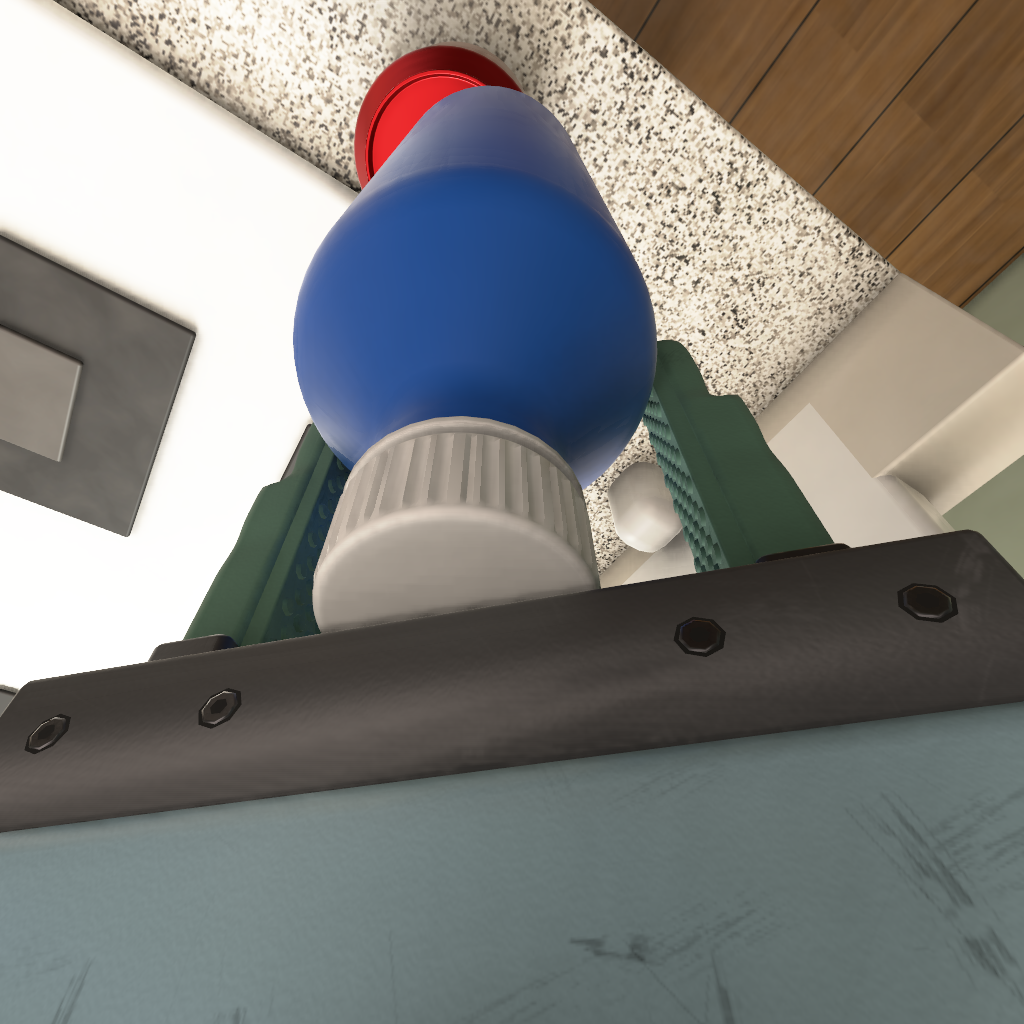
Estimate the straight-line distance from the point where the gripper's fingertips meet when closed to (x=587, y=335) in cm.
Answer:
5.5

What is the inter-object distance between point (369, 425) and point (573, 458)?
0.033 m

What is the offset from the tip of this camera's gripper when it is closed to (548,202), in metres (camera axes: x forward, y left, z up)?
(-0.051, -0.009, 0.026)

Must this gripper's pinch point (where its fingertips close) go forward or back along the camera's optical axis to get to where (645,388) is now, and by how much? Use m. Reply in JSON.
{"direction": "back", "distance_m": 0.035}

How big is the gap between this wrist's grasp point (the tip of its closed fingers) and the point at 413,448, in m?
0.082

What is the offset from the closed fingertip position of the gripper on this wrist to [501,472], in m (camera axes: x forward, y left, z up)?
(-0.083, -0.002, -0.020)

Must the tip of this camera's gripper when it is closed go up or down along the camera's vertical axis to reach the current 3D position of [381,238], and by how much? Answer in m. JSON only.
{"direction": "up", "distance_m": 0.019}

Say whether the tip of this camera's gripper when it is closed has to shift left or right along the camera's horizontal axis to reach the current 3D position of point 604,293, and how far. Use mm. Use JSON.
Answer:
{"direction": "right", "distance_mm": 18}

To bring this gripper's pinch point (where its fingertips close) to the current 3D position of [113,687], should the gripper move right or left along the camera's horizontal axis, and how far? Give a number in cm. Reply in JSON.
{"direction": "left", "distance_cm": 4.4}

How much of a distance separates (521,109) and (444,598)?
0.537ft

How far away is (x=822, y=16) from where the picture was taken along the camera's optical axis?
1.104m

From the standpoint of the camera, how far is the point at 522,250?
0.312ft

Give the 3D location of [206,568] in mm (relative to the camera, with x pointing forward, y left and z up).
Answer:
(629, 312, -58)

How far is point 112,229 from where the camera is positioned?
1.406 feet

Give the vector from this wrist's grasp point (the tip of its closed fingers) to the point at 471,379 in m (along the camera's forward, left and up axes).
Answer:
(-0.063, 0.003, -0.006)

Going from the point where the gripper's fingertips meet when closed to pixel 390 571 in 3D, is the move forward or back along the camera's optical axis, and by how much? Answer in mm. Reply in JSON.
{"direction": "back", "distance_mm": 84}

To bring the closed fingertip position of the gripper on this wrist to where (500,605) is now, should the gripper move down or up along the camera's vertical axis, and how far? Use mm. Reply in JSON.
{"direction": "down", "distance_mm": 35}

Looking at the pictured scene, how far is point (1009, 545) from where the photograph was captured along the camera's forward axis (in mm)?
1137

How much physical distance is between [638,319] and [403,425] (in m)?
0.049

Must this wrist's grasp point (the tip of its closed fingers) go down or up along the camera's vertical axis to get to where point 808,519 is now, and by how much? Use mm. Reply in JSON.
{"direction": "down", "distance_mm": 26}
